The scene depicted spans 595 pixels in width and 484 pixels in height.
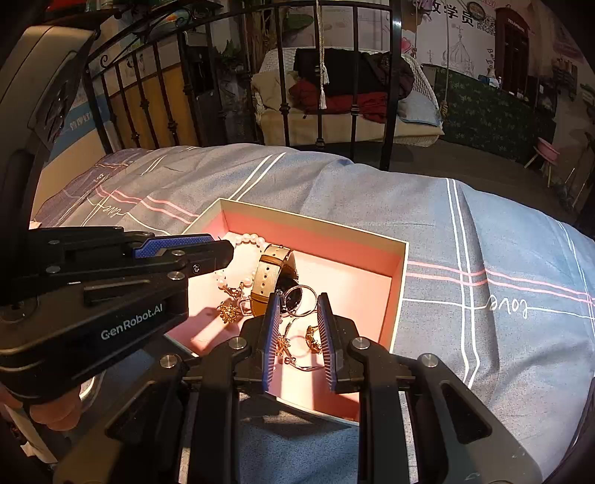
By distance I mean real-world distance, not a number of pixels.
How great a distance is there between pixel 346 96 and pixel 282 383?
4.236 ft

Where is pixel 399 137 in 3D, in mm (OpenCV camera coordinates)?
(547, -551, 1047)

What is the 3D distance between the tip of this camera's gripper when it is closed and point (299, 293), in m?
0.07

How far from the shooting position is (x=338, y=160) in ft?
1.24

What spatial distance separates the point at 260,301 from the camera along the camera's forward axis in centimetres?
15.7

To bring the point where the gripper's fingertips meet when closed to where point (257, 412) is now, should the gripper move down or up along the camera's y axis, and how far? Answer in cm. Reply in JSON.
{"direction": "down", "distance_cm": 8.7}

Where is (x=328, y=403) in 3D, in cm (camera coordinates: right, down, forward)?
(2.3, 11.8, 13.6)

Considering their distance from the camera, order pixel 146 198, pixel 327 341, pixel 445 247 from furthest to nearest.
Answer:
pixel 146 198, pixel 445 247, pixel 327 341

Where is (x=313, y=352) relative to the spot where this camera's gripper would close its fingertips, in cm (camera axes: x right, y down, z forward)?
(1.2, 5.1, 3.6)

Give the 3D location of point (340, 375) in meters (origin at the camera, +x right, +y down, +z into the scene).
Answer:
(0.014, 0.043, 0.063)

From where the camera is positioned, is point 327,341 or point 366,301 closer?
point 327,341

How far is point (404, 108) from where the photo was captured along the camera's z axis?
102.5cm

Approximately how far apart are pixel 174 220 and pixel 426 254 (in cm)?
31.6

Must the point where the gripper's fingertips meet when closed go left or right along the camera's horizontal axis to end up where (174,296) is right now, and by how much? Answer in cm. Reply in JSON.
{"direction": "left", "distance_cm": 4.4}

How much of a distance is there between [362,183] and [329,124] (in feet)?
2.94

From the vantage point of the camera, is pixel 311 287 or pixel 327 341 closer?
pixel 327 341

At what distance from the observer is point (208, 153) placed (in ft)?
1.30

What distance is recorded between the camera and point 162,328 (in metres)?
0.07

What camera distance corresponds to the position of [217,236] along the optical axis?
0.25m

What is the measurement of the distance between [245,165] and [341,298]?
0.25 m

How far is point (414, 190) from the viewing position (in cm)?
29.8

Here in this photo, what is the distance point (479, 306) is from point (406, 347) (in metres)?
0.10

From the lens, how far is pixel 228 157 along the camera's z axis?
381mm

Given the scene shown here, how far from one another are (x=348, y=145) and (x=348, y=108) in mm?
203

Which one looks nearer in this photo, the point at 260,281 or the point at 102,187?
the point at 260,281

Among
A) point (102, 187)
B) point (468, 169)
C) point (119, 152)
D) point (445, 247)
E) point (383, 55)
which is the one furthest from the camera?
point (468, 169)

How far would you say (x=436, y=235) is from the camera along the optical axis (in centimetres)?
23.8
